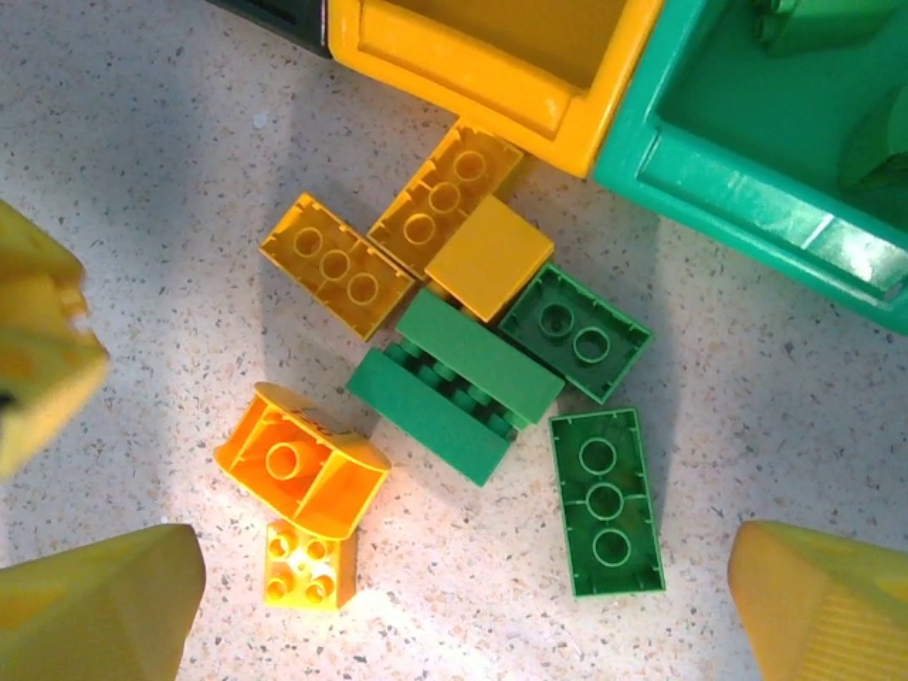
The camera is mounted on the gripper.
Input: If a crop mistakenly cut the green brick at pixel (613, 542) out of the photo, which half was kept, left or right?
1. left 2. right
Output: 1
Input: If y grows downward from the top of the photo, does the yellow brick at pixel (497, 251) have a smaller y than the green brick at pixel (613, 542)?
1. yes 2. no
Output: 1
